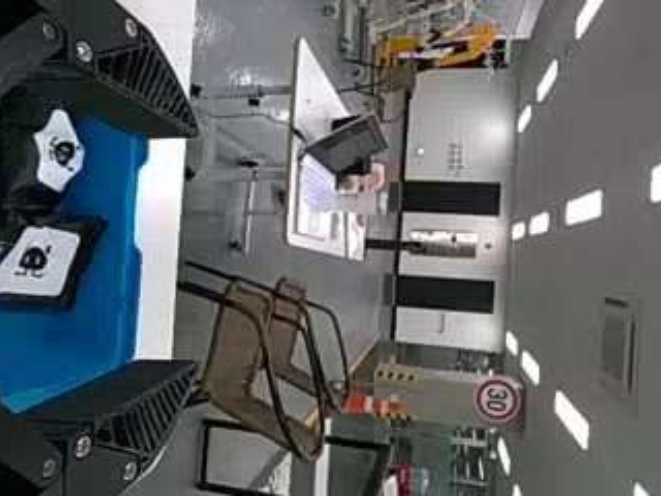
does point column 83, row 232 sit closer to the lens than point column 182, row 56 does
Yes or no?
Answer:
yes
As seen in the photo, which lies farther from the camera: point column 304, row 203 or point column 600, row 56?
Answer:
point column 600, row 56
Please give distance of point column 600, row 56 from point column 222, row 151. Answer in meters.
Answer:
4.66 metres
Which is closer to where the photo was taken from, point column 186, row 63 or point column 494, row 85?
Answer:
point column 186, row 63
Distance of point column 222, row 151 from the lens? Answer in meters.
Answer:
2.32 metres
